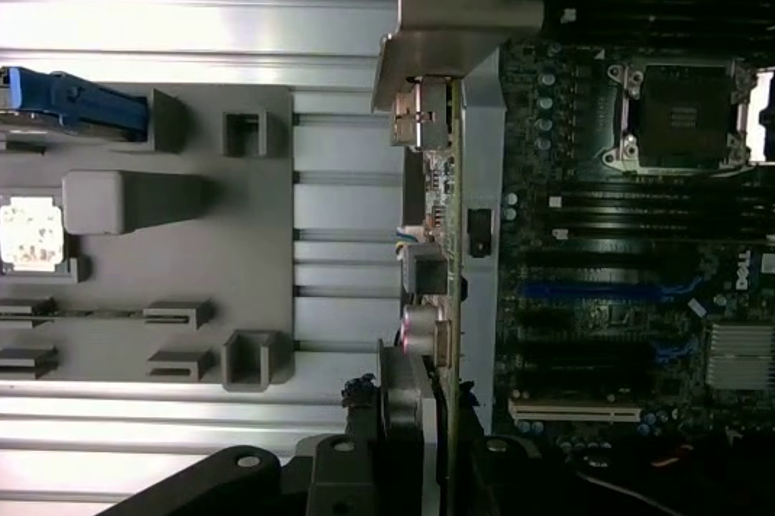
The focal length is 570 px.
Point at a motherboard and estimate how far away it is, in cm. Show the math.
Position in the image: (671, 263)
Endpoints: (669, 54), (669, 438)
Span in pixels = 438 - 54 = 384 px
Physical span ≈ 25.8 cm
Depth = focal length × physical span / span in pixels = 570 × 25.8 / 384 = 38.3 cm
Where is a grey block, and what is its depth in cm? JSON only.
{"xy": [258, 361], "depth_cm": 38.5}
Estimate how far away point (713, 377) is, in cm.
38.1
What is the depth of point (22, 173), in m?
0.389
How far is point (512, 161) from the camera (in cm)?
37.4
